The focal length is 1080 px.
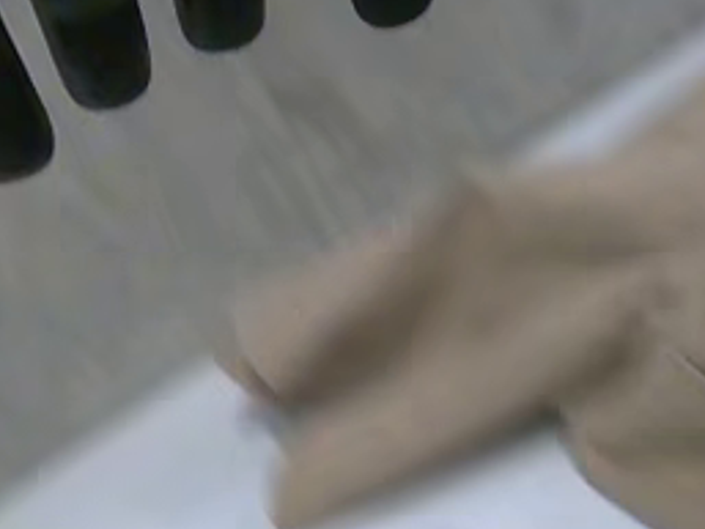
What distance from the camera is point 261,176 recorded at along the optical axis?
2.273 ft

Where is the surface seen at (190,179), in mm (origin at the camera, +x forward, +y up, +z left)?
(679, 51, 99)

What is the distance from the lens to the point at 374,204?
2.353 ft

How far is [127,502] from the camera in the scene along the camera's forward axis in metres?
0.550

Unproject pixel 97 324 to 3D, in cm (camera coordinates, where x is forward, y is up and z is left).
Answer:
(66.8, -3.8, 15.5)

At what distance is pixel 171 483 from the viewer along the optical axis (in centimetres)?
54.3

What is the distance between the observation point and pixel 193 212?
0.681 meters

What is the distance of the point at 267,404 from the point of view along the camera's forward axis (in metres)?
0.567

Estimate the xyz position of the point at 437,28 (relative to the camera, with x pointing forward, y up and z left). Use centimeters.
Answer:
(71.9, 15.1, -5.6)

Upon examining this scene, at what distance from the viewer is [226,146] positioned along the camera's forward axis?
0.684 metres

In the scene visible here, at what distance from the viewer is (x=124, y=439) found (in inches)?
25.16

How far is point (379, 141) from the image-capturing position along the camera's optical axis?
2.347ft
